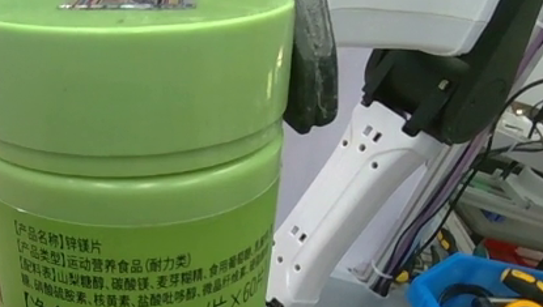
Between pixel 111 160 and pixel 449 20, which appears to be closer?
pixel 111 160

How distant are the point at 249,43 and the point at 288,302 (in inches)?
18.10

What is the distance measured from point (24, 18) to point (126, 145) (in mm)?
19

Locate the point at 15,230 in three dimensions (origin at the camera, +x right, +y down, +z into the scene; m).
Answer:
(-0.036, 0.011, 0.074)

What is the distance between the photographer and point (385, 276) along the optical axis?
0.870 metres

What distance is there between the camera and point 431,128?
463 mm

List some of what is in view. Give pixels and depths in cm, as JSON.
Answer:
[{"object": "upright green bottle", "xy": [130, 288], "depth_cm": 7.5}]

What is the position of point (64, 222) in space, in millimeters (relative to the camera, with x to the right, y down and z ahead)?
(-27, 9, 71)

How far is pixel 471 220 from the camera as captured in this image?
1370 mm

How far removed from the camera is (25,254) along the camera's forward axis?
7.5 centimetres

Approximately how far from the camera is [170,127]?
0.068 m

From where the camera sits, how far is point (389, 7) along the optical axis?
0.356 meters

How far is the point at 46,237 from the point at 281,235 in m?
0.451

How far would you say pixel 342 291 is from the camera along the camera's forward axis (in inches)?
33.03

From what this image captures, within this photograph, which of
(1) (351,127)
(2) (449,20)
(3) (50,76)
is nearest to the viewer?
(3) (50,76)

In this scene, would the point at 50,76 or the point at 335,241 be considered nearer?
the point at 50,76

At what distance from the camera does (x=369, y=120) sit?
489 mm

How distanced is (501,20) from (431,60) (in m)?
0.053
